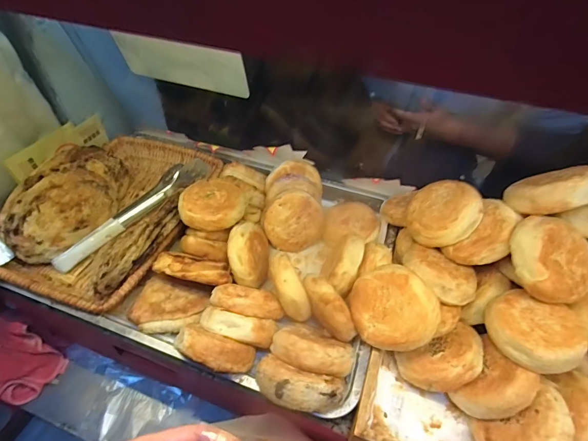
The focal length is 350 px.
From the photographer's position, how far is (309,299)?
1.486 ft

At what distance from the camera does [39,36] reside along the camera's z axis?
0.651 meters

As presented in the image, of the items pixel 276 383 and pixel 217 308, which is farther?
pixel 217 308

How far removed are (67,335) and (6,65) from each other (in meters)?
0.468

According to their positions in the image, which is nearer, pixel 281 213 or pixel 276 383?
pixel 276 383

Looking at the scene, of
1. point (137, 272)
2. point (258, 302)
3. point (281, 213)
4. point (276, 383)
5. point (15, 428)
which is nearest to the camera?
point (276, 383)

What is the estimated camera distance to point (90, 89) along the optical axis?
2.451ft

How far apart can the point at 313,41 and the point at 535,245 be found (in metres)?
0.494

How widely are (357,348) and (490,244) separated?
210 millimetres

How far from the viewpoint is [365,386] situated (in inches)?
15.92

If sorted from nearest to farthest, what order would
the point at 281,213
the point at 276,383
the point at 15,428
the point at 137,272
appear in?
1. the point at 276,383
2. the point at 137,272
3. the point at 281,213
4. the point at 15,428

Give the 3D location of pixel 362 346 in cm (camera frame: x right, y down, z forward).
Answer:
(8.8, 16.2, 44.7)

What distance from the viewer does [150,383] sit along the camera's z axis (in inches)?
23.37

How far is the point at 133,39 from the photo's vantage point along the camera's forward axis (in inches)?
21.97

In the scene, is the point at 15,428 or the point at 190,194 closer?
the point at 190,194

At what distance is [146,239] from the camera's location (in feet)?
1.654

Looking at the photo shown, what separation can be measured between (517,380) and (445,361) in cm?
7.1

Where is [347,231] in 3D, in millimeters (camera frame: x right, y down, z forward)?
(93, 18, 602)

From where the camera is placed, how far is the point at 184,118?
0.742 metres

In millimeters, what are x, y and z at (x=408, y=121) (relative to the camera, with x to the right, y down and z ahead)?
(255, -219, 773)

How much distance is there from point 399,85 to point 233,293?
494 millimetres

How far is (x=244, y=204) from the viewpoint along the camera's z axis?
53.5cm

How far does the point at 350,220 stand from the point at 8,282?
523 mm
